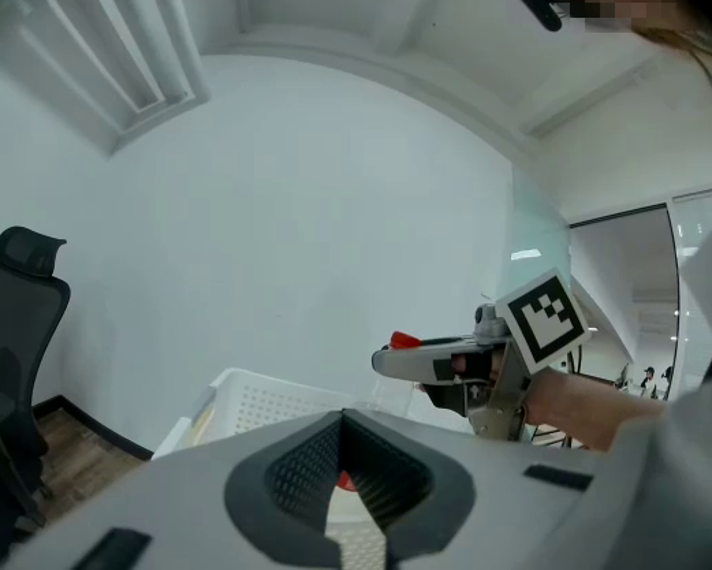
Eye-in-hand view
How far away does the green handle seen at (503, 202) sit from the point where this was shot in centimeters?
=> can't see any green handle
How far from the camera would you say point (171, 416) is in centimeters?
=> 63.4
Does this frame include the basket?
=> yes
